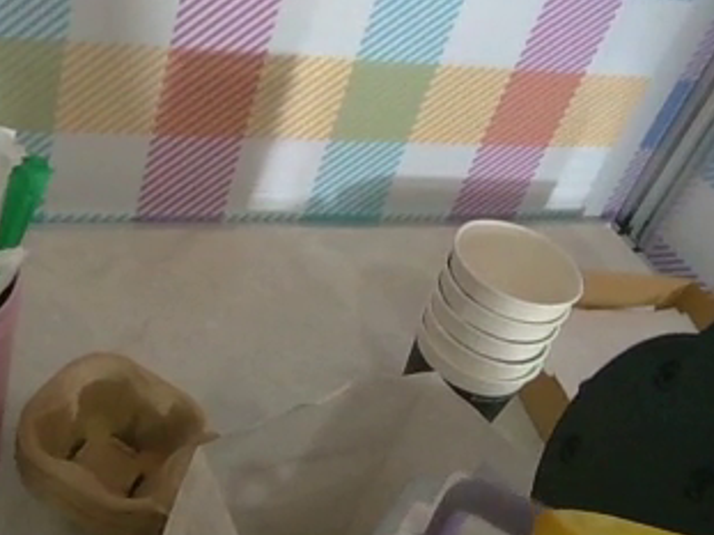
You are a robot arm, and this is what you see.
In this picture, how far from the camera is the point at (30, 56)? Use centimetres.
68.0
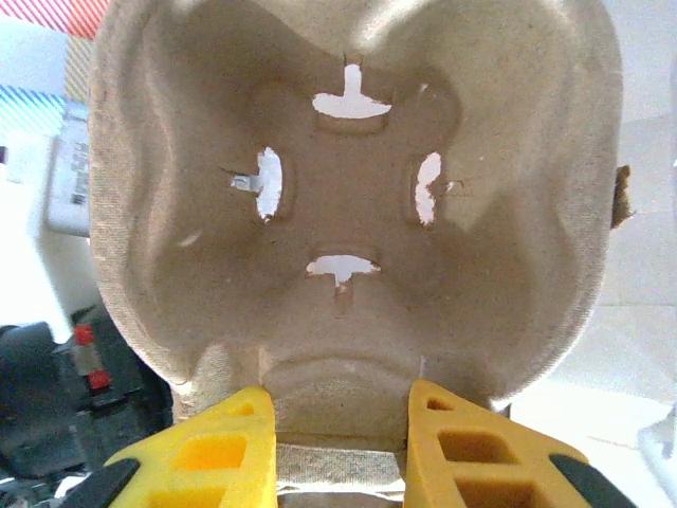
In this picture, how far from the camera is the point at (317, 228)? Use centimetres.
13.2
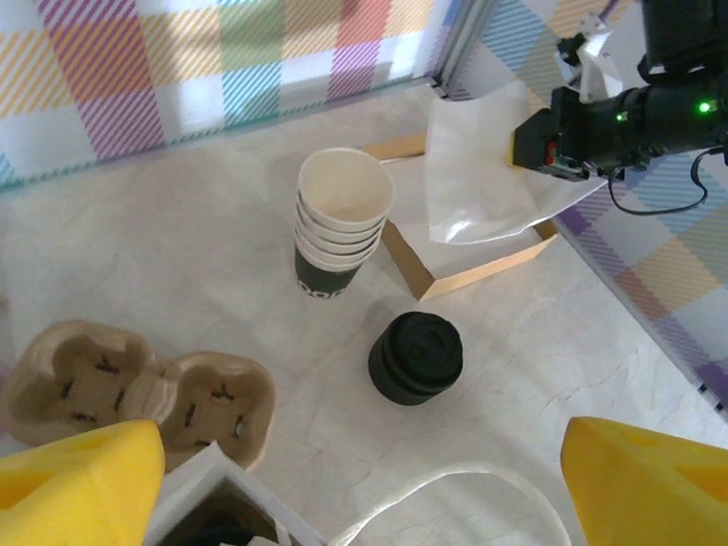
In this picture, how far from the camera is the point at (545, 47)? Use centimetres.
67.4
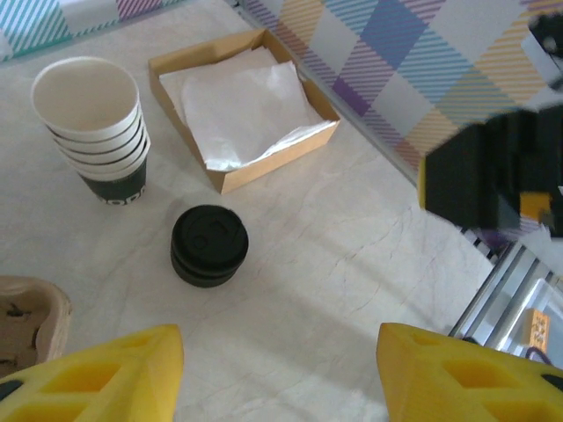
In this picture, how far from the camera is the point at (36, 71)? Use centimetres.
50.0
